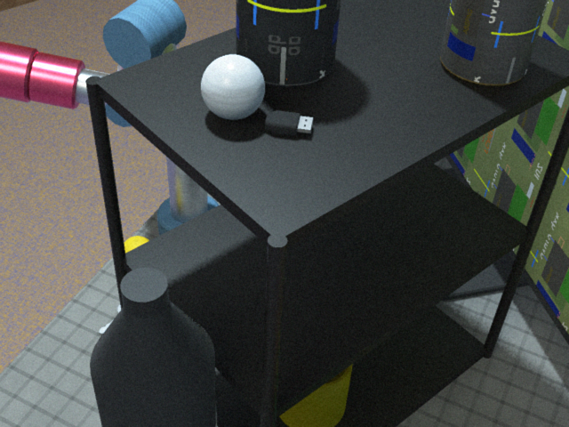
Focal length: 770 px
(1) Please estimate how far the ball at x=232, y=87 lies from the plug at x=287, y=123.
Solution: Roughly 4.4 cm in a straight line.
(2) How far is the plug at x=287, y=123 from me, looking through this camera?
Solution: It's about 50.9 cm away.
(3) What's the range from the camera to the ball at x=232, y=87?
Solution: I'd say 49.4 cm.
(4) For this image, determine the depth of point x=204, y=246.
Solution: Depth: 68.8 cm.
